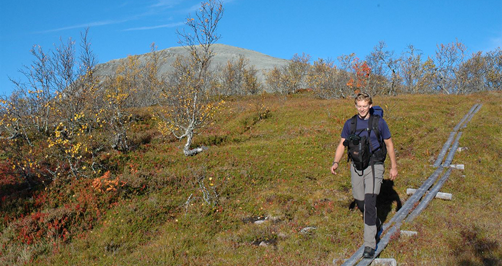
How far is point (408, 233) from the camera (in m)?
6.441
